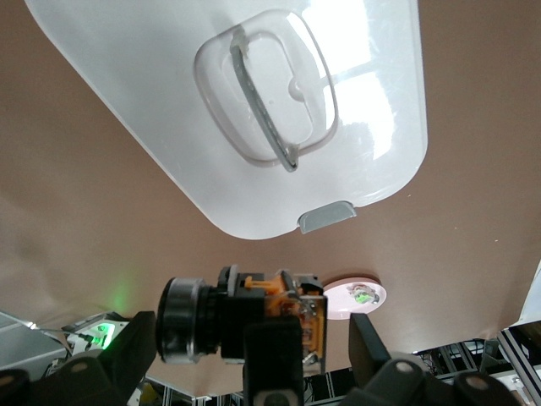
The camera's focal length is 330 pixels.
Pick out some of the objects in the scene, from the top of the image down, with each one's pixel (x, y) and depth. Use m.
- white plastic storage box: [274, 117], 0.272 m
- black camera lens: [187, 320], 0.138 m

